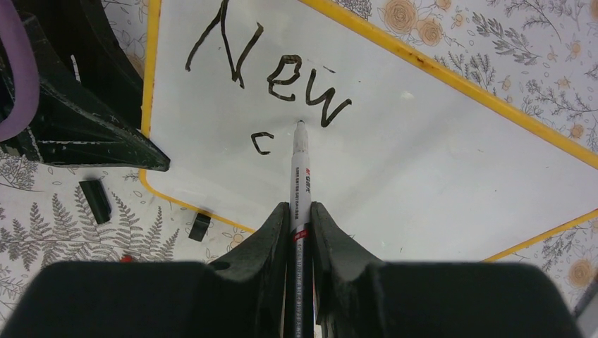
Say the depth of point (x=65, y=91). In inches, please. about 6.9 in
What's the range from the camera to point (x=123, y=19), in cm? about 27.3 cm
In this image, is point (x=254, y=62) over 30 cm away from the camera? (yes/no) no
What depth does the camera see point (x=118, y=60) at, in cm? about 21.3 cm
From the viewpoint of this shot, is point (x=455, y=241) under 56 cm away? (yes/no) yes
